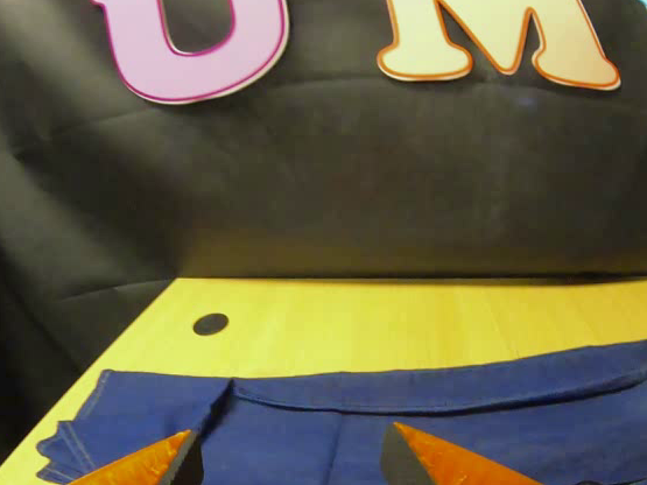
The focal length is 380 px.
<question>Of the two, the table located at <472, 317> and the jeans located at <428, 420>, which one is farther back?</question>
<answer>table</answer>
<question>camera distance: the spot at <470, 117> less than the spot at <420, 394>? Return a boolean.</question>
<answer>False</answer>
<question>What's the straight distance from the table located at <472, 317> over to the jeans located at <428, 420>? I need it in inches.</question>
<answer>8.1</answer>
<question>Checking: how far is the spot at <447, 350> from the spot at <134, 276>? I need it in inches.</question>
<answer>21.6</answer>
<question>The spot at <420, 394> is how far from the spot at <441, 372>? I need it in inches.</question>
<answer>1.6</answer>
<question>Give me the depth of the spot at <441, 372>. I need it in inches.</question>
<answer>13.7</answer>
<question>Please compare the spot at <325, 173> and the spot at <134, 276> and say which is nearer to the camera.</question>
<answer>spot at <325, 173></answer>
